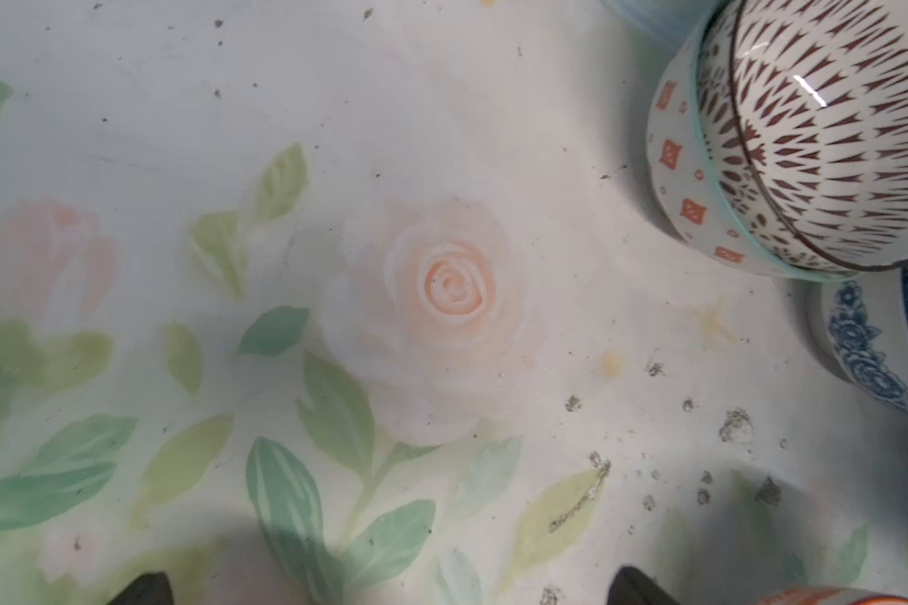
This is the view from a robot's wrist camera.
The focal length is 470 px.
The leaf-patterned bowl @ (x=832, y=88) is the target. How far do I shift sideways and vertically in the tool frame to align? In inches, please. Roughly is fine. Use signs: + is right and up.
[8, 3]

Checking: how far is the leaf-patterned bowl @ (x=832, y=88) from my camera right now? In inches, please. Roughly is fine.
8

